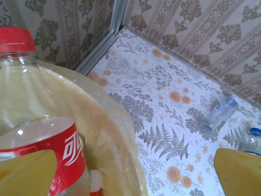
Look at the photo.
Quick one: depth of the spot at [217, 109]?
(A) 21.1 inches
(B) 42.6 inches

(A) 21.1 inches

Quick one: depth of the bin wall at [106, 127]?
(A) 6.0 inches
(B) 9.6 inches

(A) 6.0 inches

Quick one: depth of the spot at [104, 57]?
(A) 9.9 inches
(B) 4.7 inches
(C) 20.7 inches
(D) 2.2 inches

(C) 20.7 inches

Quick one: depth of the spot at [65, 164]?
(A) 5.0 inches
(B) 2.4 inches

(A) 5.0 inches

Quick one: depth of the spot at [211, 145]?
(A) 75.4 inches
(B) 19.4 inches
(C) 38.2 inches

(B) 19.4 inches

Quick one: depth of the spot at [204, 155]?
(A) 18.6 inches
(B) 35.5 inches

(A) 18.6 inches

